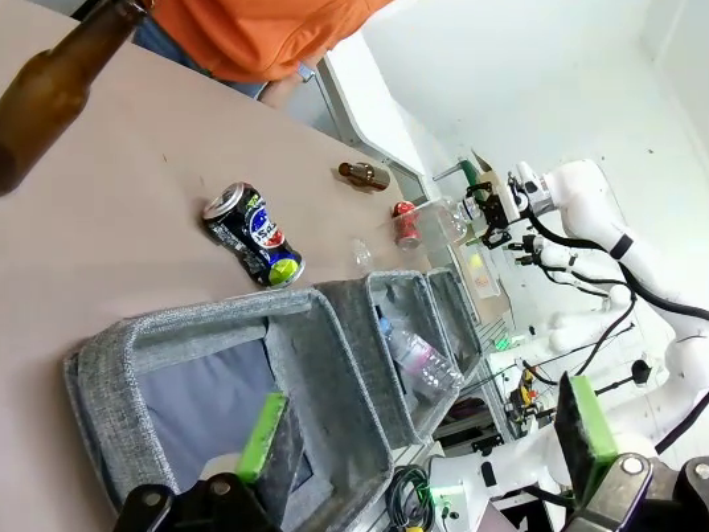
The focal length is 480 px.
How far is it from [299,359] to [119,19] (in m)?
0.401

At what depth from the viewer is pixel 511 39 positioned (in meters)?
2.843

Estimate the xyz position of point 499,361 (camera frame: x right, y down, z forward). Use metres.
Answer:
(0.701, 0.463, 2.223)

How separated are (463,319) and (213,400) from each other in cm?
82.4

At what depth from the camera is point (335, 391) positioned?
0.521 m

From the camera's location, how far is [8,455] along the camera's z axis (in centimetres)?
23.3

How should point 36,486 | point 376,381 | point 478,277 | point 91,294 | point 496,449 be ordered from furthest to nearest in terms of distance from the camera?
point 478,277, point 496,449, point 376,381, point 91,294, point 36,486

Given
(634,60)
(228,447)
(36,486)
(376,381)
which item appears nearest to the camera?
(36,486)

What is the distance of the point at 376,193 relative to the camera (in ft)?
3.606

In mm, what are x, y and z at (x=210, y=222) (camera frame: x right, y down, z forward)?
(-154, -46, 499)

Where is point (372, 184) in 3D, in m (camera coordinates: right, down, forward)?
(0.039, -0.177, 1.034)

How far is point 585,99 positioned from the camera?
3372 mm

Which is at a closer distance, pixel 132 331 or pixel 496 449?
pixel 132 331

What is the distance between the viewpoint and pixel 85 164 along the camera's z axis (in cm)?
38.6

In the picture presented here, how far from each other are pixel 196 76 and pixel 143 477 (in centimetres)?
53.9

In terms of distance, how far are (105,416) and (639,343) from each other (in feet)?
11.181

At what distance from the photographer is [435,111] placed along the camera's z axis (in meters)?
3.476

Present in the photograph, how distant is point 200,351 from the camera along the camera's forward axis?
0.419 meters

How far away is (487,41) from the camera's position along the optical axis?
2.828 meters

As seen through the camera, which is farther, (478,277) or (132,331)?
(478,277)

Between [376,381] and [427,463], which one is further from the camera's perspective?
[427,463]

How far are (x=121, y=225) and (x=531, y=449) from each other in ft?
3.070

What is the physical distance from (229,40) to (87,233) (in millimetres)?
416
